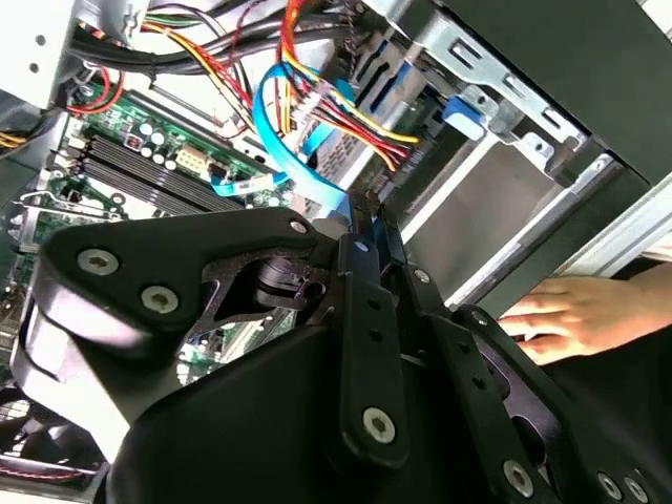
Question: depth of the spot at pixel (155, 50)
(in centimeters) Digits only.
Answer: 26.0

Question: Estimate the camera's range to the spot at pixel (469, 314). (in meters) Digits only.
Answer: 0.120

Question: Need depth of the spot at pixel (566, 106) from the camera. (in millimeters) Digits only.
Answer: 152

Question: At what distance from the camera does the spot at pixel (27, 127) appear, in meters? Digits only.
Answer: 0.291

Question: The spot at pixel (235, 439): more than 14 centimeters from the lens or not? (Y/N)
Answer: N

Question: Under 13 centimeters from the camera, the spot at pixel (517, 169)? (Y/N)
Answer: N

